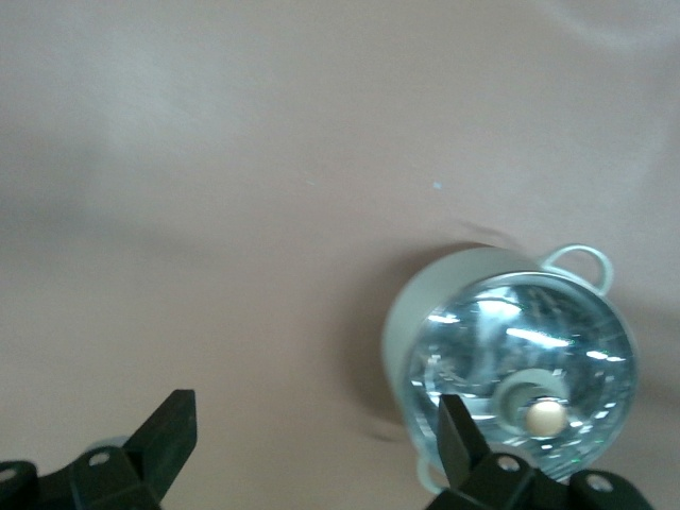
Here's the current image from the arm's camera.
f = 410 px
(1) Distance of the spot at pixel x=649, y=153 from the lens?
Solution: The z-distance from the camera to the spot at pixel x=649, y=153 is 0.513 m.
(2) Estimate the camera's range to the spot at pixel x=9, y=259.
Solution: The distance between the camera and the spot at pixel x=9, y=259 comes out to 0.514 m.
(3) Report the point-to-point distance between the spot at pixel x=9, y=266 and the spot at pixel x=40, y=308.
Solution: The 3D distance between the spot at pixel x=9, y=266 and the spot at pixel x=40, y=308 comes to 0.065 m.
(4) closest to cam between the spot at pixel x=40, y=308 and the spot at pixel x=447, y=429?
Solution: Looking at the spot at pixel x=40, y=308 and the spot at pixel x=447, y=429, what sits nearer the lens is the spot at pixel x=447, y=429.
(5) Tell me how far into the scene the spot at pixel x=233, y=362 sits, measured from the camera.
Solution: By my estimate, the spot at pixel x=233, y=362 is 0.544 m from the camera.
(6) The spot at pixel x=165, y=97: less than 0.9 m from camera?
Solution: yes
(7) What's the length of the vector from the spot at pixel x=447, y=429 to the spot at pixel x=649, y=153?
Solution: Between the spot at pixel x=447, y=429 and the spot at pixel x=649, y=153, the distance is 0.548 m.
